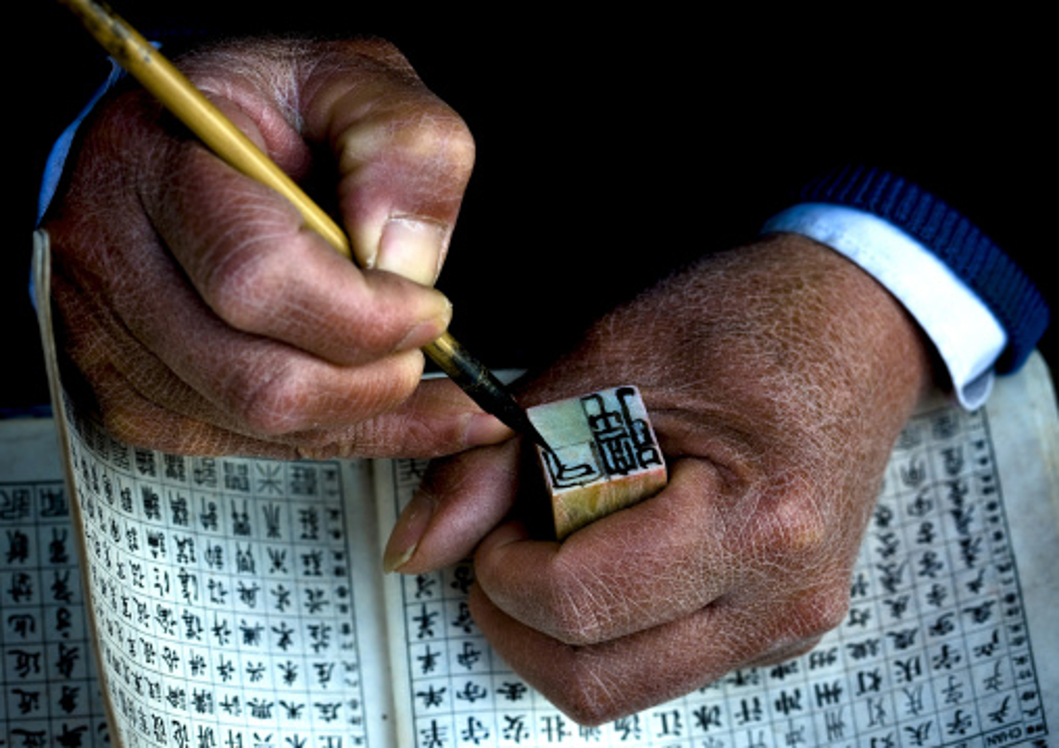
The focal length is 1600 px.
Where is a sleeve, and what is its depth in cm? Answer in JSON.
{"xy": [928, 269], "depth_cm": 38.8}
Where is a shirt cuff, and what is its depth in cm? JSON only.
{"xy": [912, 288], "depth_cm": 38.6}
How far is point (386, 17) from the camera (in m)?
0.393
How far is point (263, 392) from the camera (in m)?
0.291
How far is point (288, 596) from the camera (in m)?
0.360
